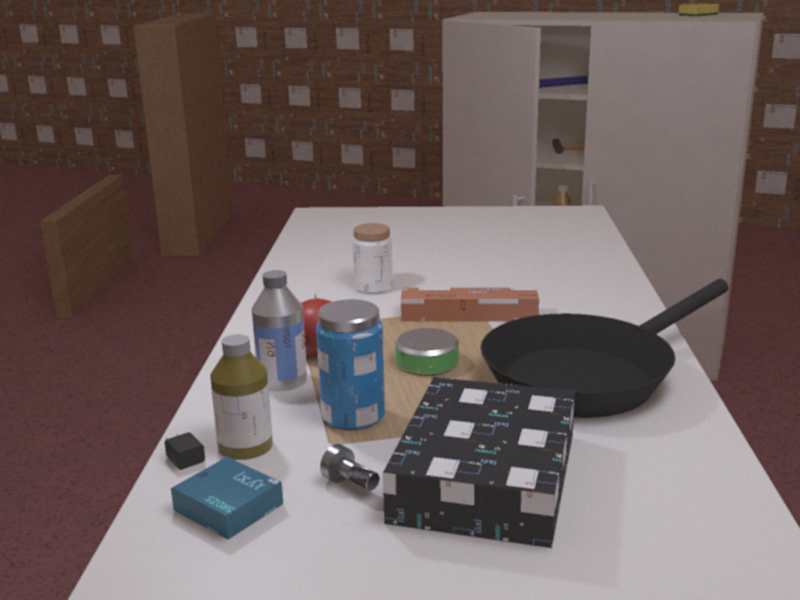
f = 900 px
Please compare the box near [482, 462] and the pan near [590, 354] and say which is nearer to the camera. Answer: box
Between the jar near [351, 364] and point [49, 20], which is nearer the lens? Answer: jar near [351, 364]
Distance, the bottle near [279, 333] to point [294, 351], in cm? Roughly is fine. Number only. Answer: 3
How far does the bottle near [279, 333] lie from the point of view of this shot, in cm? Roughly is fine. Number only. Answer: 111
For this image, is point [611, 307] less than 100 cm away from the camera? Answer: No
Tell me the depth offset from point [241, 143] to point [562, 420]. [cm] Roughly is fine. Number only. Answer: -402
